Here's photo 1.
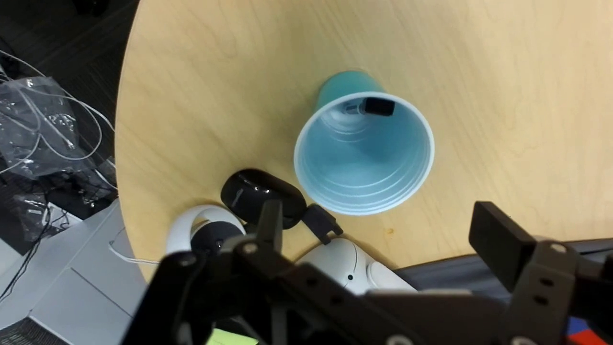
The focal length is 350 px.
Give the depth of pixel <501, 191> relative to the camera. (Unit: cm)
Approximately 39.0 centimeters.
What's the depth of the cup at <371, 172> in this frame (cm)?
28.6 centimeters.
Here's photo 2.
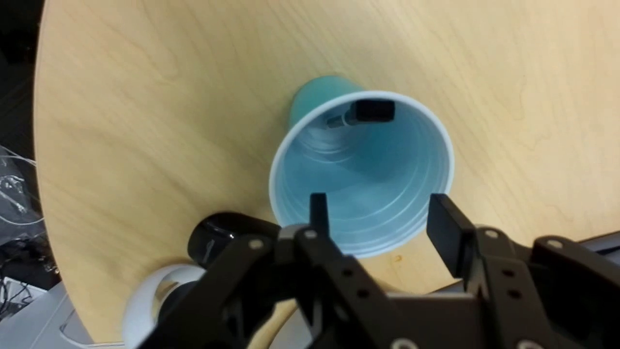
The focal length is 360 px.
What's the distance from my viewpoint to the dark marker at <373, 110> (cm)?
About 16.5 centimeters.
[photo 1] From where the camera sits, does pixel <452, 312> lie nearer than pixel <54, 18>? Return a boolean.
True
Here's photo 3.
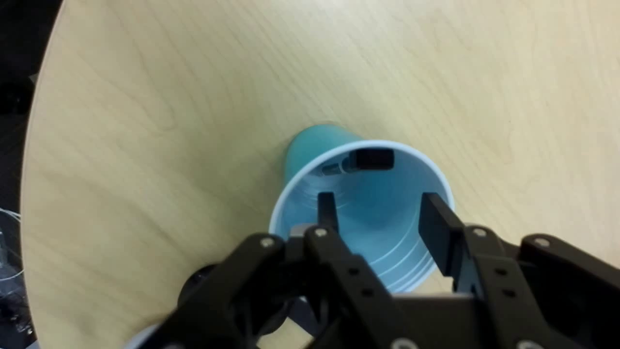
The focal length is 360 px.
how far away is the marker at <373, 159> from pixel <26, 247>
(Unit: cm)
About 26.2 centimeters, straight-line.
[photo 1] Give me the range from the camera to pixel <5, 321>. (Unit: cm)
Looks like 80.6 centimeters.
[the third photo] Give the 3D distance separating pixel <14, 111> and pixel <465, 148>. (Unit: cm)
Roughly 97.9 centimeters in a straight line.
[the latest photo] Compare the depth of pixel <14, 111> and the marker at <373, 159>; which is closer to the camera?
Closer: the marker at <373, 159>
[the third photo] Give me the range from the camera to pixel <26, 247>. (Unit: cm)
Roughly 26.0 centimeters from the viewpoint.
